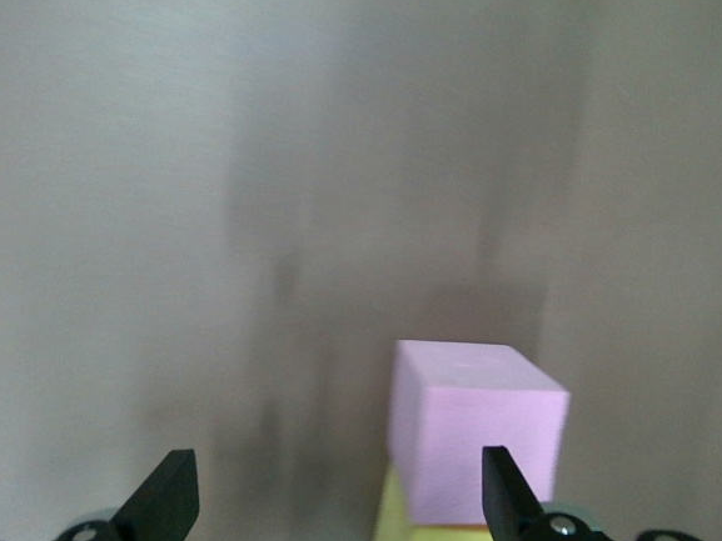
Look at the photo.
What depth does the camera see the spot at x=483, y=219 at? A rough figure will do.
approximately 24 centimeters

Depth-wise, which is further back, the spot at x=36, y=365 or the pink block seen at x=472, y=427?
the spot at x=36, y=365

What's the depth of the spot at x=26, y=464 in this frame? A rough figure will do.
approximately 23 centimeters

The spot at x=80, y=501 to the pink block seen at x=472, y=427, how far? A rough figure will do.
approximately 20 centimeters

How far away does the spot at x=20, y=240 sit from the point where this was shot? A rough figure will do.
approximately 21 centimeters

